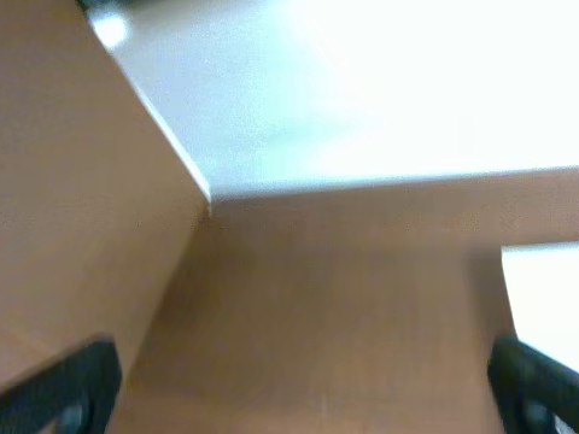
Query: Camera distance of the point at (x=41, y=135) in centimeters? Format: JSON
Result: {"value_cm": 56.0}
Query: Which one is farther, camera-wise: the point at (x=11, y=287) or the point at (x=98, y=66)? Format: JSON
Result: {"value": "point at (x=98, y=66)"}
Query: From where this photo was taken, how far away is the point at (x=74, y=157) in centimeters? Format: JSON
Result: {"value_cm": 60.3}
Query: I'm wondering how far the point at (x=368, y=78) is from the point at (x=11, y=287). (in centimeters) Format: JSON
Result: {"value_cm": 56.1}
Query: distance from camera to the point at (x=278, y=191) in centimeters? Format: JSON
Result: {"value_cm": 81.4}
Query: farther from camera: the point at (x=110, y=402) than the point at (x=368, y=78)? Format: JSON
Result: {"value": false}
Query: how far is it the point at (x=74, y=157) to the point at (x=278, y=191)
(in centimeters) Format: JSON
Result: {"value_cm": 37.0}
